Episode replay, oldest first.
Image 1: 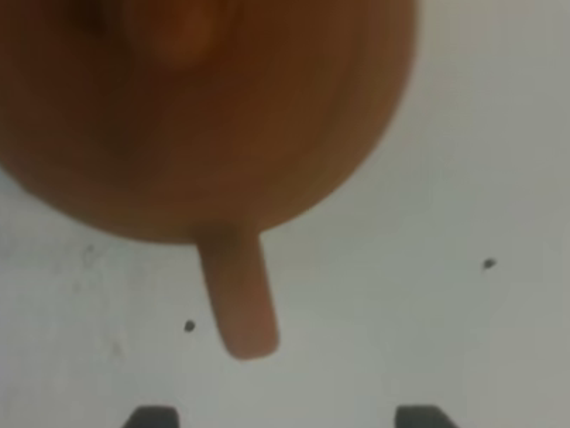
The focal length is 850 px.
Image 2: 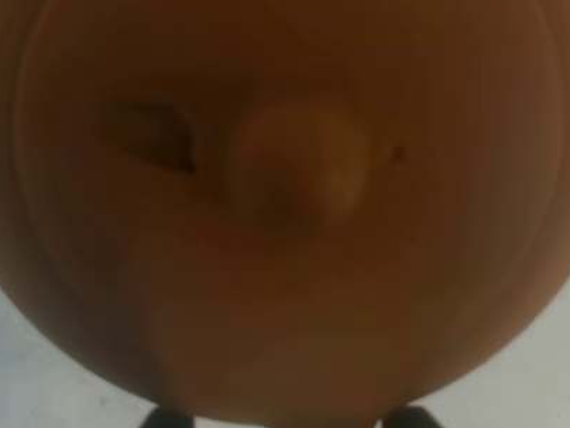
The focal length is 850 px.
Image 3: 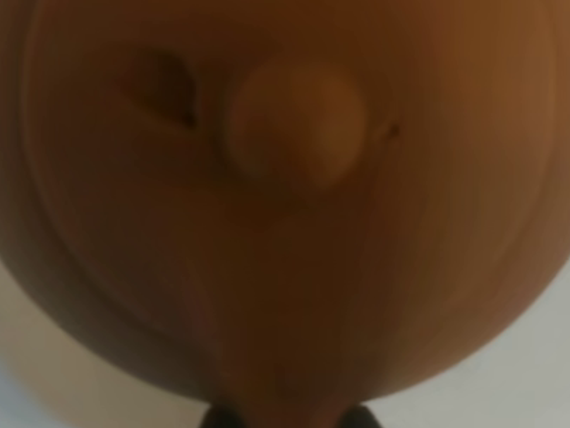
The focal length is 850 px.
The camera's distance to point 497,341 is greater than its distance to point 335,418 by 11 centimeters.
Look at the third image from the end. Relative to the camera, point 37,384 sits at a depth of 23 centimeters.
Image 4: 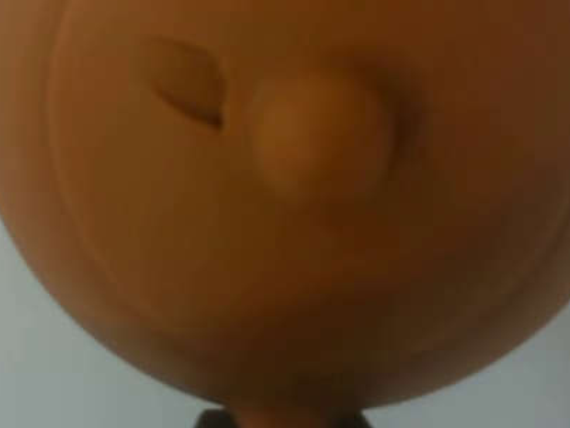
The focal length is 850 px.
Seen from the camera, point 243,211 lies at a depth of 9 centimeters.
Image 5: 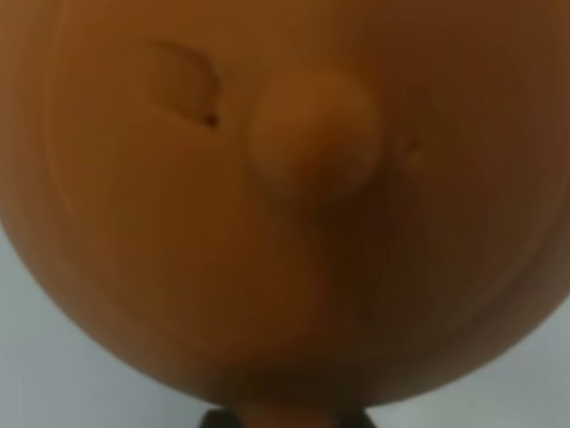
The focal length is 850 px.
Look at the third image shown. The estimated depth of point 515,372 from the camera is 23 centimeters.
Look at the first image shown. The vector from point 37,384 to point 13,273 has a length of 3 centimeters.
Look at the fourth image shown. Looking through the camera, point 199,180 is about 9 centimeters away.
